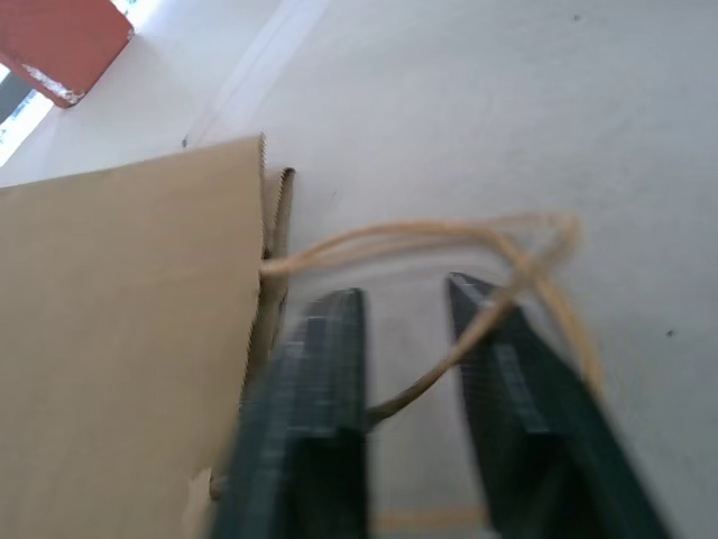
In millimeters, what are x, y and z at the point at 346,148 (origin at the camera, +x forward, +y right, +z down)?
(167, -5, -46)

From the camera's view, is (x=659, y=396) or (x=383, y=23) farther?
(x=383, y=23)

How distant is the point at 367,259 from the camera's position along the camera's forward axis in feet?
0.431

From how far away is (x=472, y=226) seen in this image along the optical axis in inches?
4.61

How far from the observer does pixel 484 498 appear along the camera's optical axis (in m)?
0.069

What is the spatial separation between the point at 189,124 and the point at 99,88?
0.225m

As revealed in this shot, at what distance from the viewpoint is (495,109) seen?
0.143 metres

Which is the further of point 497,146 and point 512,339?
point 497,146

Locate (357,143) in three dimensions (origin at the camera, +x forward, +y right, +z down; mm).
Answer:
(166, 0, -48)

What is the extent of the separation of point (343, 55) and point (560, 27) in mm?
98

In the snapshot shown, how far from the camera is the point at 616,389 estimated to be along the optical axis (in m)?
0.087

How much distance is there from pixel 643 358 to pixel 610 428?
0.034m

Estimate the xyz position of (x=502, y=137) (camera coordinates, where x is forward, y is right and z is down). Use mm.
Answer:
(135, 44, -41)

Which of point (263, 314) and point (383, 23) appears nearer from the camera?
point (263, 314)

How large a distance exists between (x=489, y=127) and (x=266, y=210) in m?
0.077

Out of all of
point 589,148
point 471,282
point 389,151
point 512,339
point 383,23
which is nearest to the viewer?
point 512,339

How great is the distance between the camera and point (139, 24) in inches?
17.40

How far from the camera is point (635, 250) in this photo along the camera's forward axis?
99mm

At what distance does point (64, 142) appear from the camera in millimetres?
382

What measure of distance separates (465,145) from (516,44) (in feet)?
0.159

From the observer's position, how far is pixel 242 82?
25.3cm

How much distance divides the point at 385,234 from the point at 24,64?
0.479 m

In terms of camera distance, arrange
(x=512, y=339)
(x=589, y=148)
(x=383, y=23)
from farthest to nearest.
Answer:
(x=383, y=23), (x=589, y=148), (x=512, y=339)
